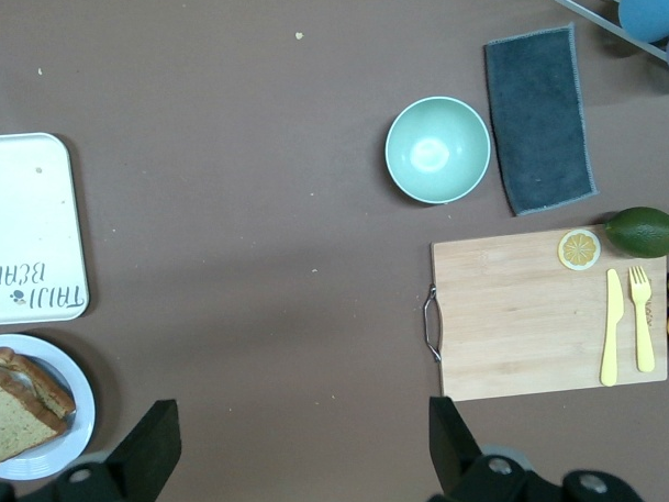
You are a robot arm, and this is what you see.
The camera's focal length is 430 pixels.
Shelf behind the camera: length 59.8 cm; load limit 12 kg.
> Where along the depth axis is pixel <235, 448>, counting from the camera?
64.4 centimeters.
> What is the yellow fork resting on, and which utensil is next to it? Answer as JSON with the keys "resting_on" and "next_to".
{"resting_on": "wooden cutting board", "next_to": "yellow knife"}
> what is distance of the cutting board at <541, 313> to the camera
60.9 centimeters.
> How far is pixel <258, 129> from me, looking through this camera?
58.3 centimeters.
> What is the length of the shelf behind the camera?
It is 59.8 cm.
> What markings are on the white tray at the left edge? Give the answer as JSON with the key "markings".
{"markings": "dark printed lettering and a small dark picture"}
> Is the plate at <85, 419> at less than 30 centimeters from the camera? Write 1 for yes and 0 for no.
0
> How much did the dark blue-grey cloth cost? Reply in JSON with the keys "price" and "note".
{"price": null, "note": "The photo can't show what the cloth cost."}
